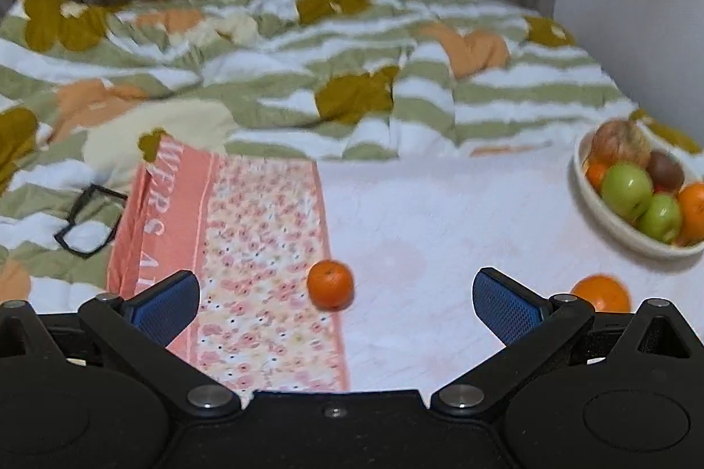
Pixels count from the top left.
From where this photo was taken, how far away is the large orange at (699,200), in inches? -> ~12.5 inches
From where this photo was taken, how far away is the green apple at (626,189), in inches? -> ~13.0 inches
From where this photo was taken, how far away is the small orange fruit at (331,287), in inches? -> ~12.2 inches
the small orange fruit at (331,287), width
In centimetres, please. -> ~3.5 centimetres
